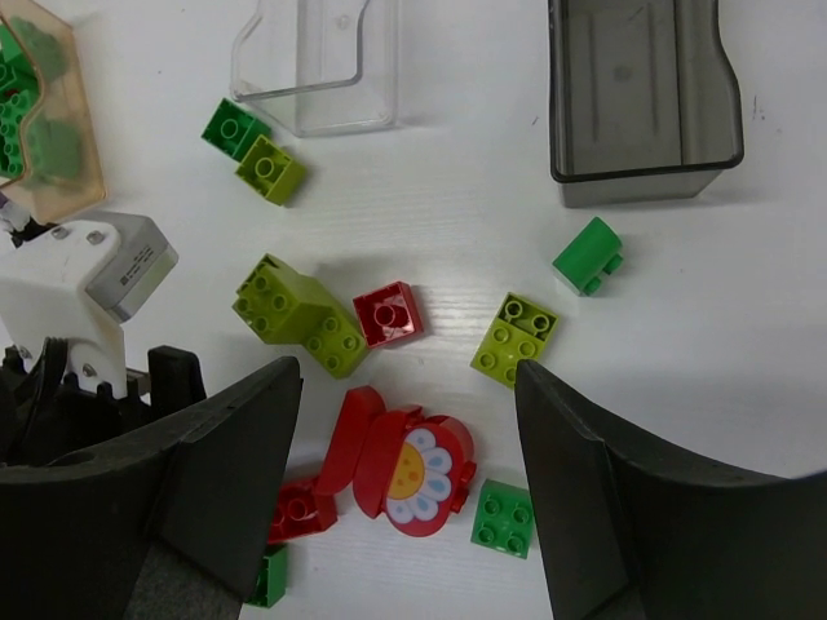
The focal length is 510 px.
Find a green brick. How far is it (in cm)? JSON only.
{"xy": [504, 523], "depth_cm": 27.4}
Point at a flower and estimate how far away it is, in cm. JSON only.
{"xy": [420, 485], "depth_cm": 27.6}
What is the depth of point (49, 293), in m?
0.19
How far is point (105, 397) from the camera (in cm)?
21.1
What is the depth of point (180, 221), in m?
0.37
